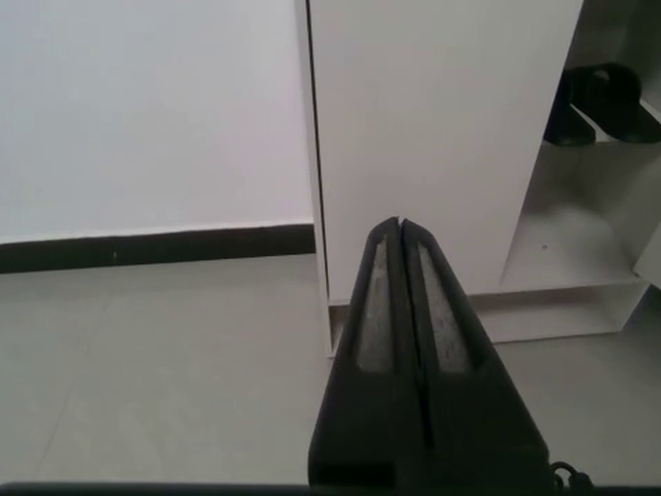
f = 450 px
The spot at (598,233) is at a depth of 25.8 inches.
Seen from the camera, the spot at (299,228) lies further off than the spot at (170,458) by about 8.2 inches.
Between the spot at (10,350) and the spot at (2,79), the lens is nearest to the spot at (2,79).
